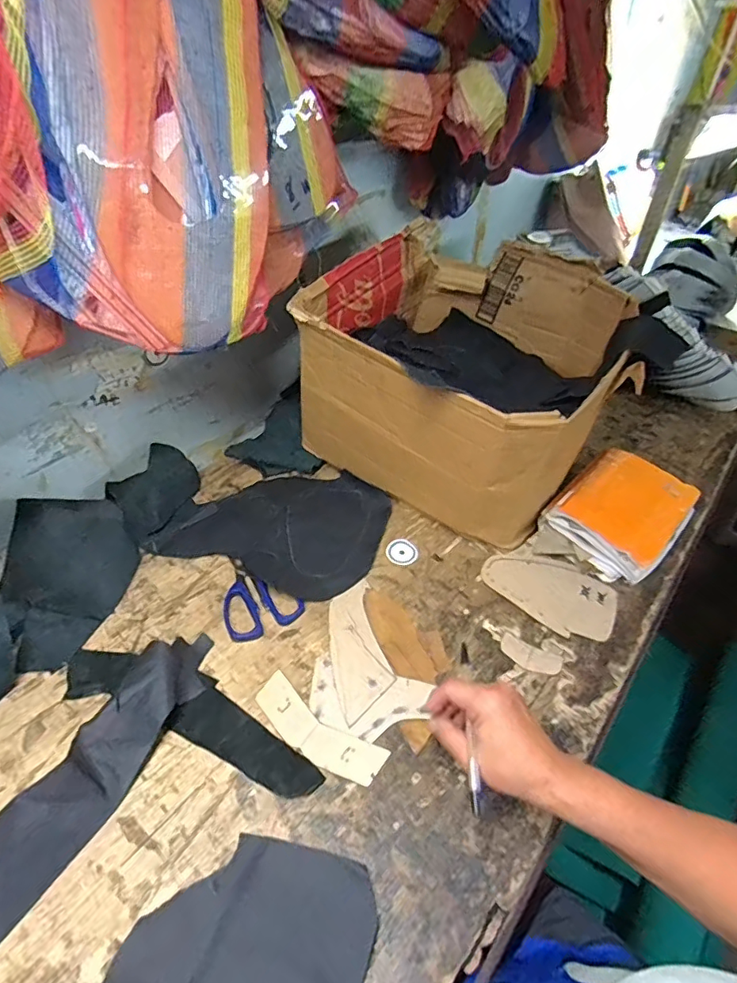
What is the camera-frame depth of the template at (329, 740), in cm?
49.5
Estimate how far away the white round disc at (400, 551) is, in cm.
67.1
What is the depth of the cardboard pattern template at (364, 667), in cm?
54.9
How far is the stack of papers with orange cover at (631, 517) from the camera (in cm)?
69.7
